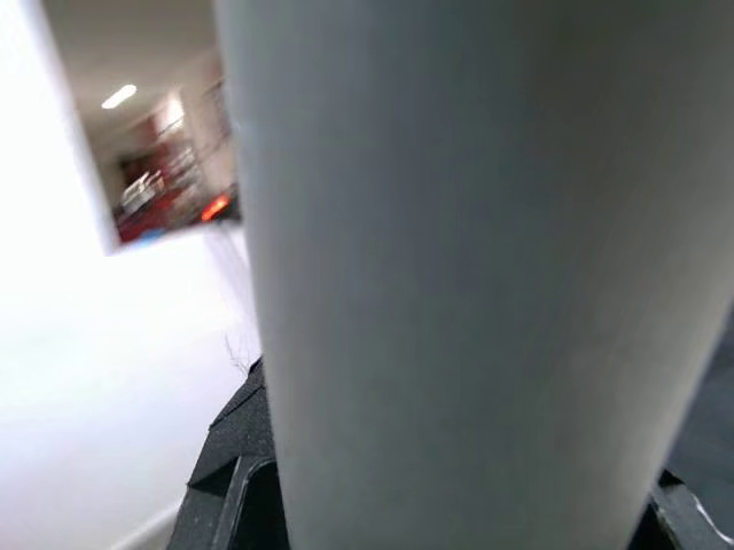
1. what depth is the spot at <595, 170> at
approx. 3.9 centimetres
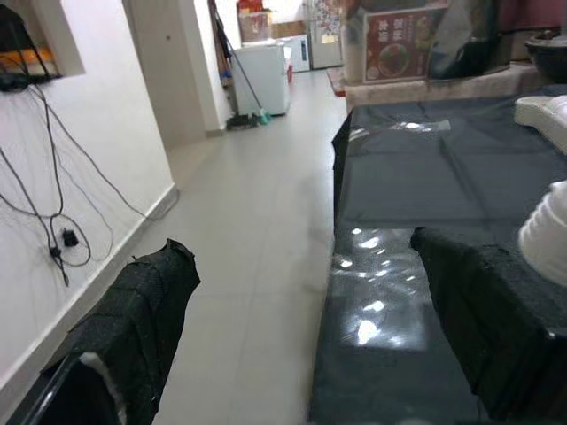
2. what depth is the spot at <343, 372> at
approx. 22.3 centimetres
